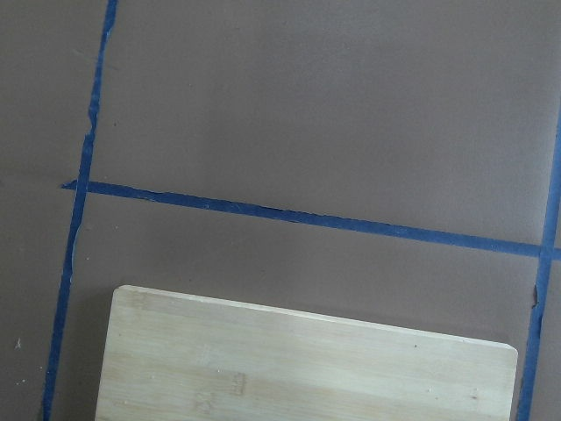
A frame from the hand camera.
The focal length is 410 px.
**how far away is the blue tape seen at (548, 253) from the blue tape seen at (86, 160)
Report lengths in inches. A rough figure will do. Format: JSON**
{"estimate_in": 16}

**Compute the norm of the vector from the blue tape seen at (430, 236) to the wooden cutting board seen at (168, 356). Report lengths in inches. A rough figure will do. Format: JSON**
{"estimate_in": 10}

